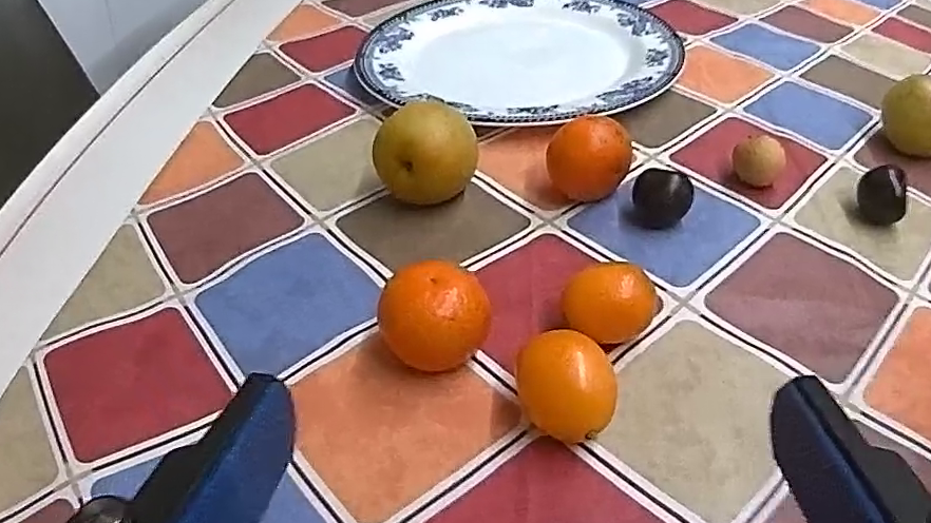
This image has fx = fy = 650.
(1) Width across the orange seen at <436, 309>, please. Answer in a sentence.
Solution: The orange seen at <436, 309> is approximately 1.5 in in width.
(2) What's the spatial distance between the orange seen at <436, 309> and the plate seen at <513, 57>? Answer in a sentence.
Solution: The distance separating the orange seen at <436, 309> and the plate seen at <513, 57> is roughly 10.2 in.
